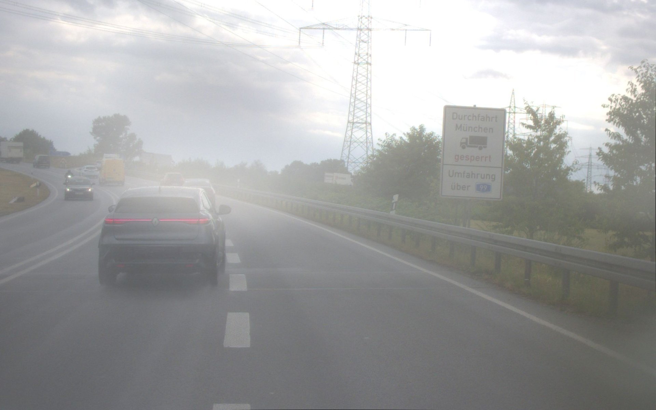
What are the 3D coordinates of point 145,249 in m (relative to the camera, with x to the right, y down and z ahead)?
(-2.48, 0.66, 16.10)

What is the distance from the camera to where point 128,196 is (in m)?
16.1

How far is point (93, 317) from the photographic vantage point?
45.1 ft

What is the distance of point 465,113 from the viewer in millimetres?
29355

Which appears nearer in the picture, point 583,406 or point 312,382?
point 583,406

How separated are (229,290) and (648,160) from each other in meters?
14.8

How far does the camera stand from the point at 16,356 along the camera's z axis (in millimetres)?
10395

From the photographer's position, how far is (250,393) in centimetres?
863

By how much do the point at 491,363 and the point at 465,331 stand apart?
7.44 ft

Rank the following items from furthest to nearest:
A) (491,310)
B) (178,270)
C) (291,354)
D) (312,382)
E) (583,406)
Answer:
(178,270) → (491,310) → (291,354) → (312,382) → (583,406)

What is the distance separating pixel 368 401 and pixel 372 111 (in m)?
21.5

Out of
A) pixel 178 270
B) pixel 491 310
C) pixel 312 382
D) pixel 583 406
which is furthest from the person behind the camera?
pixel 178 270

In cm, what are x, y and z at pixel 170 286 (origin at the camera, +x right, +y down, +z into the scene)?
(-213, 116, 1604)

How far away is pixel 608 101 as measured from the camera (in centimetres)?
2871

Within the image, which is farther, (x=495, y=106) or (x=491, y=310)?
(x=495, y=106)

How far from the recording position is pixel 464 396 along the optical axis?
28.4 feet

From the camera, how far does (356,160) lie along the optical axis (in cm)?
2960

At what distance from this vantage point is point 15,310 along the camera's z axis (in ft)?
46.8

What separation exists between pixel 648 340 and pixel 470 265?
1085 cm

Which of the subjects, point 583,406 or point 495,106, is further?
point 495,106

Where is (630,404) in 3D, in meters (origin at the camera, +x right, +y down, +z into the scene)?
(2.17, 1.44, 8.34)

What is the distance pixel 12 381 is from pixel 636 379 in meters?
5.01

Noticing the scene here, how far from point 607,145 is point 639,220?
2032 mm
